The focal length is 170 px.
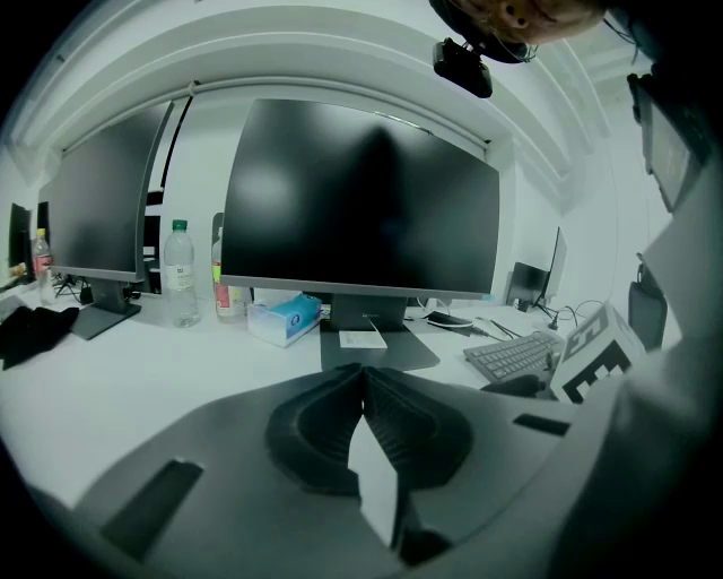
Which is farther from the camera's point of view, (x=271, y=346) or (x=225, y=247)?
(x=271, y=346)

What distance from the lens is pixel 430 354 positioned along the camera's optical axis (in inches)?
11.82

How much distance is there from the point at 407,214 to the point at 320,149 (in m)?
0.169

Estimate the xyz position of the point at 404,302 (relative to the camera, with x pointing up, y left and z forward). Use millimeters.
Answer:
(-34, -94, 373)

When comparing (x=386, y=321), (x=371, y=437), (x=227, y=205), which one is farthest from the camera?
(x=386, y=321)

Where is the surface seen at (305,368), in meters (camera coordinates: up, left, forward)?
(-0.125, 0.088, 0.241)

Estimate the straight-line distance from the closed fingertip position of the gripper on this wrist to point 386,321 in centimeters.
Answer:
26.7

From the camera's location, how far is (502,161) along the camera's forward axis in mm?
706

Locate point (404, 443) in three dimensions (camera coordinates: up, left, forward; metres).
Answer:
(-0.076, -0.020, 0.064)

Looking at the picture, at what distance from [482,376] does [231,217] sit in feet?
1.596

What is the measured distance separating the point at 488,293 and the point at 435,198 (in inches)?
9.79

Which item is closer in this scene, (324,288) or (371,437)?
(371,437)

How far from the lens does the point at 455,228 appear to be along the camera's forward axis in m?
0.291

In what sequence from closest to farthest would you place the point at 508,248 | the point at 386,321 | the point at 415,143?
1. the point at 415,143
2. the point at 386,321
3. the point at 508,248

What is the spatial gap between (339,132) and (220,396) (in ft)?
1.325

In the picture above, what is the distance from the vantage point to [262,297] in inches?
12.18

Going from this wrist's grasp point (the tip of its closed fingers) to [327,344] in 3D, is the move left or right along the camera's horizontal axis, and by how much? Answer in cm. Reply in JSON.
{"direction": "left", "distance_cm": 7.2}

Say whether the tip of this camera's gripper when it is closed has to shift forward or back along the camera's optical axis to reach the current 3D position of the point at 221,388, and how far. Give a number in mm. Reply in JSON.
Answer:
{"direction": "forward", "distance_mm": 54}

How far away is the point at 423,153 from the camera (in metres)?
0.248

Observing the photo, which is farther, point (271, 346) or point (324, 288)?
point (271, 346)

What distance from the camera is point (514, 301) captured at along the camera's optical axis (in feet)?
2.474

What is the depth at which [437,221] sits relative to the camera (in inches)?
10.95

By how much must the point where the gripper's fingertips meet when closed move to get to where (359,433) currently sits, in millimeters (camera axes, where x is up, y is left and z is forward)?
(-103, 11, 39)

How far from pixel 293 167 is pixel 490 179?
0.409m

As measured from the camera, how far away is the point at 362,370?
0.102 m

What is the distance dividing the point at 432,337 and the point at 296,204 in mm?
394

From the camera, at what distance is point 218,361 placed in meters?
0.206
